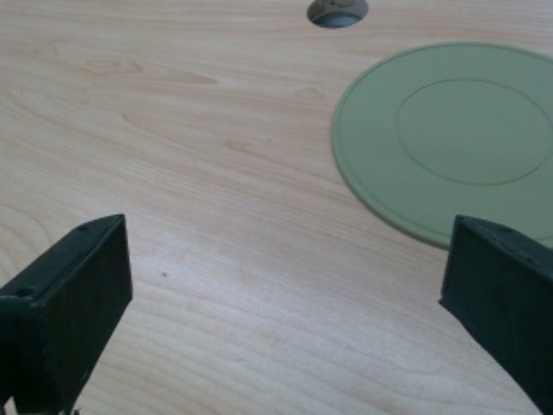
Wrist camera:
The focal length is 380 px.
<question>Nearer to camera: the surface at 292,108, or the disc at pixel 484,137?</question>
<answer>The disc at pixel 484,137.</answer>
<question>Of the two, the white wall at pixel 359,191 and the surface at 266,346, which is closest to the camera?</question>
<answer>The camera can't see the white wall from here.</answer>
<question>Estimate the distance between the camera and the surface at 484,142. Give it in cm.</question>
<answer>~22.1 cm.</answer>
